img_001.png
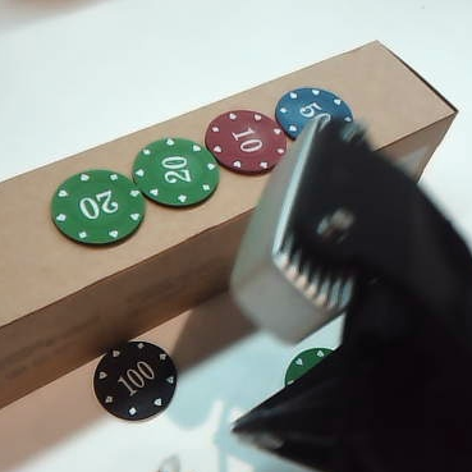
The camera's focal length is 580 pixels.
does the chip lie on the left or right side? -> Left.
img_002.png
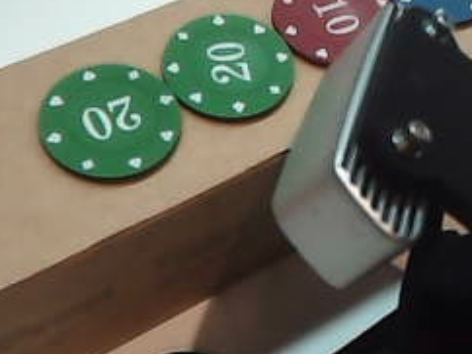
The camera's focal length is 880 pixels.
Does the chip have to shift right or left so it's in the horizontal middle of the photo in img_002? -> Right.
